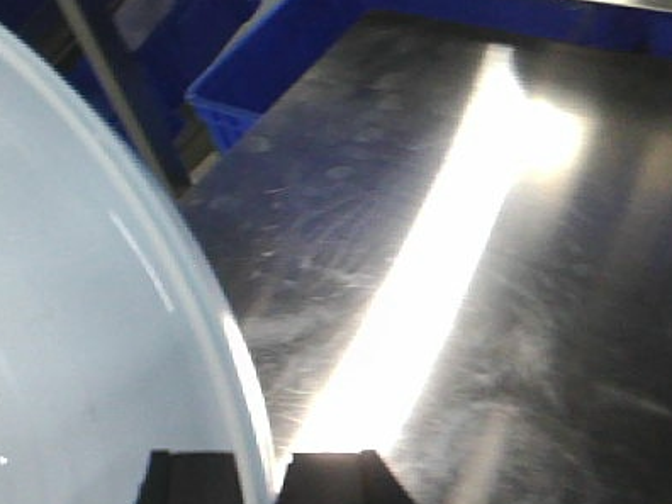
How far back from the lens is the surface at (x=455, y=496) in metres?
0.400 m

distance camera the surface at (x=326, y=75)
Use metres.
0.683 m

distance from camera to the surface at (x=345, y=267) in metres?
0.525 m

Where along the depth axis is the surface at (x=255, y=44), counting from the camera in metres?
1.125 m

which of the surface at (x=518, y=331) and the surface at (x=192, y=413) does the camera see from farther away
the surface at (x=518, y=331)

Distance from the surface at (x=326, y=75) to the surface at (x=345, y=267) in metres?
0.219 m

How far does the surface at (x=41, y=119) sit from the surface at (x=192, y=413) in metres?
0.049 m

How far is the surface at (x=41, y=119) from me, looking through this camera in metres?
0.123 m

